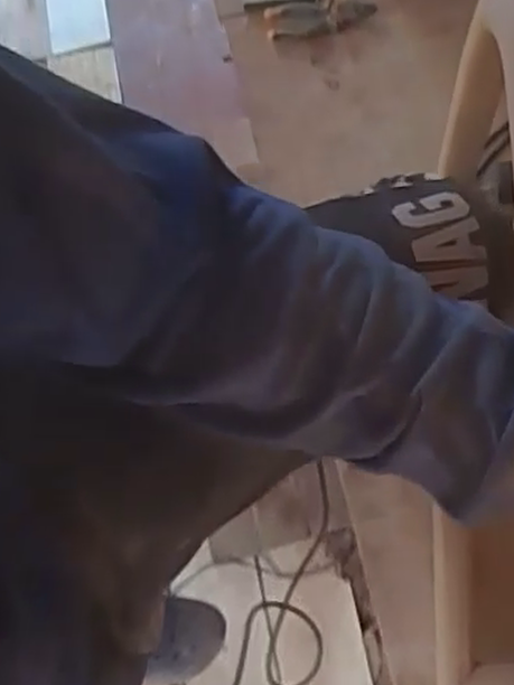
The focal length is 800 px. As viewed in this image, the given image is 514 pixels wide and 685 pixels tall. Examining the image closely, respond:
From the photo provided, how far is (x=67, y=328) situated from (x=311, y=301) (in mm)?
101

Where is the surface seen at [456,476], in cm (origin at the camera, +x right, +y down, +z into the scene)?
(8.4, 5.5, 34.1)

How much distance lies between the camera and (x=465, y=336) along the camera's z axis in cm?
34.1

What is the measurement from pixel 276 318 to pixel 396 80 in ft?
2.527

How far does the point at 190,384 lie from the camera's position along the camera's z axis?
386mm

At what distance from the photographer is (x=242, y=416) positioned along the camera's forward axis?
39.6cm

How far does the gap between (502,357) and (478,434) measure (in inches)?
1.33

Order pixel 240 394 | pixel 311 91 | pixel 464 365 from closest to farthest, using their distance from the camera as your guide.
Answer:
pixel 464 365 < pixel 240 394 < pixel 311 91

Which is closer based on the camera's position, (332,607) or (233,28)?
(233,28)

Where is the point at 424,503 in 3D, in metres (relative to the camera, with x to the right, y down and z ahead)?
(0.191, 0.176, 0.926)

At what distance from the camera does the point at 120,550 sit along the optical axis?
1.673 feet

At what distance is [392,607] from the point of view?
92.2 cm

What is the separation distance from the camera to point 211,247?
1.160 feet

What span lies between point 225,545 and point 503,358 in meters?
1.456

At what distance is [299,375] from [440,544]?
24.43 inches

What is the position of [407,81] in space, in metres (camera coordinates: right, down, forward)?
(0.199, -0.349, 1.016)

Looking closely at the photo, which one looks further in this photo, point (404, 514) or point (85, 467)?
point (404, 514)

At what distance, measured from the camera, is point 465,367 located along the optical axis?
33.4 cm

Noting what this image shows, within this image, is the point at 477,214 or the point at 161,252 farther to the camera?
the point at 477,214

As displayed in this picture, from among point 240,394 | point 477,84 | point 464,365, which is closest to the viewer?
point 464,365

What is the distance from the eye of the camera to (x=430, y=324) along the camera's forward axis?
34.5 centimetres

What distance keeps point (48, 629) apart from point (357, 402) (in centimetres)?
19.7

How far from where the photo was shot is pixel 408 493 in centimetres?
94.4
